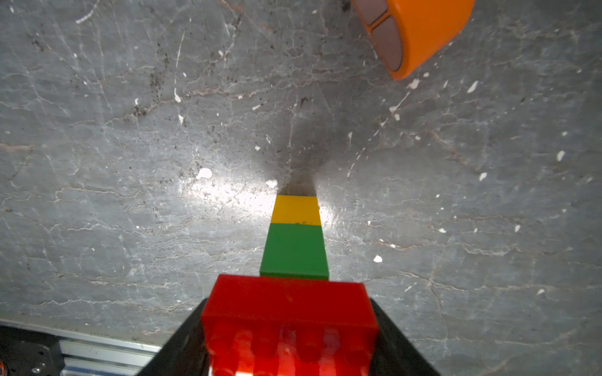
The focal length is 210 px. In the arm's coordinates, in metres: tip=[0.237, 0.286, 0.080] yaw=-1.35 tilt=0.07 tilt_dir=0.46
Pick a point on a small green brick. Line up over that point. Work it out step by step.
Small green brick: at (295, 251)
Where the gripper would land: (291, 308)
Offset right in the image ≈ 0.002 m
Offset up in the image ≈ 0.013 m
Image right, in the arm's axes = (cos(yaw), sin(yaw)) = (cos(-1.35), sin(-1.35)) = (0.219, -0.976)
Image up, in the arm's axes = (-sin(yaw), cos(yaw)) = (0.976, 0.219)
Move = offset right · image right + offset up · image up = 0.002 · (0.219, -0.976) + 0.013 · (0.976, 0.219) = (0.013, 0.001) m
Goal = tip + move = (0.237, 0.286) + (0.013, 0.001) = (0.250, 0.287) m
Length of the move = √(0.013² + 0.001²) = 0.013 m
Lined up before moving (within 0.02 m)? 0.013 < 0.02, so yes
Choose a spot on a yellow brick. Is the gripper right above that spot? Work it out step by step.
Yellow brick: at (295, 209)
Where the gripper would land: (291, 308)
Offset right in the image ≈ 0.002 m
Offset up in the image ≈ 0.016 m
Image right, in the arm's axes = (cos(yaw), sin(yaw)) = (cos(-1.35), sin(-1.35)) = (0.219, -0.976)
Image up, in the arm's axes = (-sin(yaw), cos(yaw)) = (0.976, 0.219)
Move = offset right · image right + offset up · image up = 0.002 · (0.219, -0.976) + 0.016 · (0.976, 0.219) = (0.016, 0.002) m
Goal = tip + move = (0.237, 0.286) + (0.016, 0.002) = (0.253, 0.288) m
Length of the move = √(0.016² + 0.002²) = 0.016 m
Lined up (within 0.02 m)? 0.016 < 0.02, so yes
